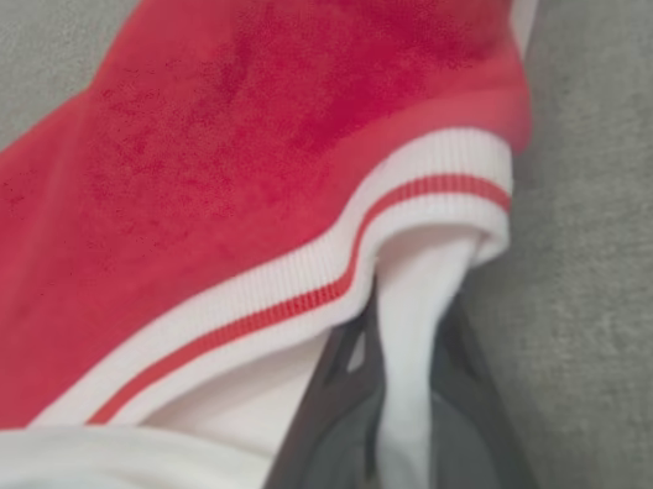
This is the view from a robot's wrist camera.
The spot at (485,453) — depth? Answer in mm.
68

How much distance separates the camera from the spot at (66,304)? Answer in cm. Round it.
14

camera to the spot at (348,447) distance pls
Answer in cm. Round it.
7

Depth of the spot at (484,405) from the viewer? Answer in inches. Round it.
3

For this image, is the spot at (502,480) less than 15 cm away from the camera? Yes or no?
yes

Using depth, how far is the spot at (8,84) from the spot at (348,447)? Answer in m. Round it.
0.21

